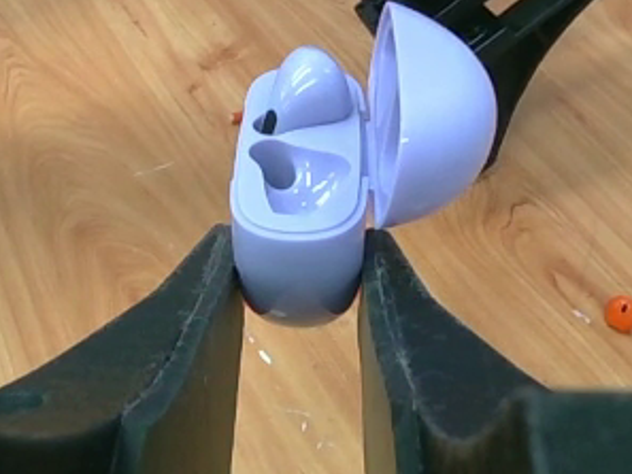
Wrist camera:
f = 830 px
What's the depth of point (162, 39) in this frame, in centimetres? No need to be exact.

53 centimetres.

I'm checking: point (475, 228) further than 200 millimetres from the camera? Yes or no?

Yes.

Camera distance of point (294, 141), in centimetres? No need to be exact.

13 centimetres.

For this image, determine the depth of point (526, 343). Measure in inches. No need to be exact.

16 inches.

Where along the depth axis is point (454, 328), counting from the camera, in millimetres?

100 millimetres.

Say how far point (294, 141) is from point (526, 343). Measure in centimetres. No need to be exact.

29 centimetres.

